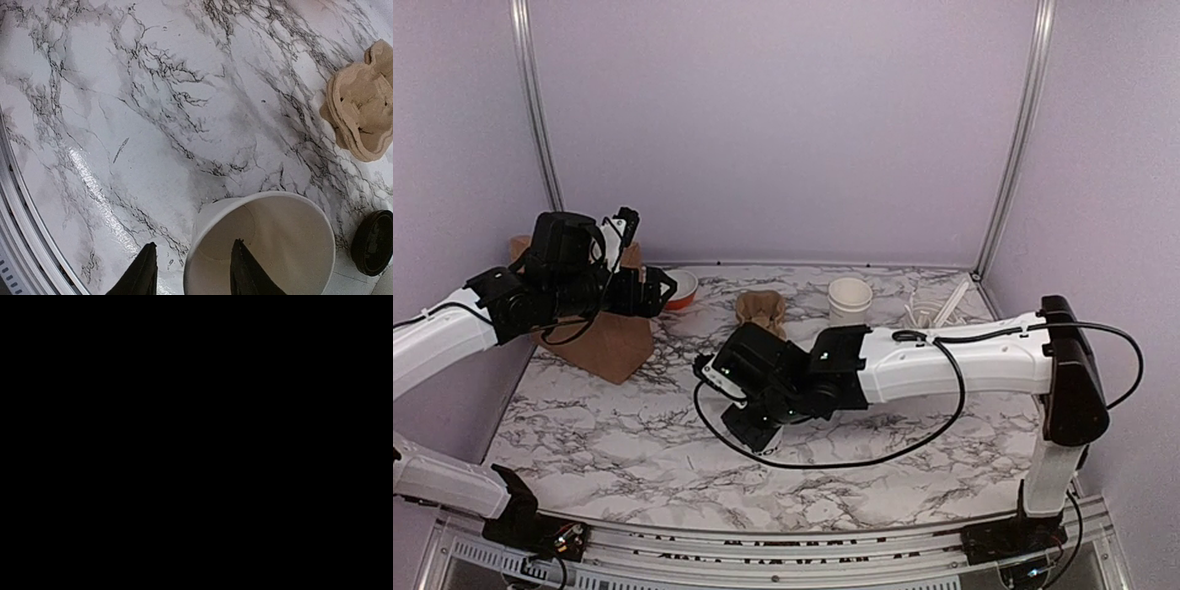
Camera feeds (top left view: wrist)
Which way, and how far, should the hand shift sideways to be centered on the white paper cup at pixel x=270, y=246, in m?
0.064 metres to the right
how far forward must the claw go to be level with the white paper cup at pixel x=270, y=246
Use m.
0.040 metres
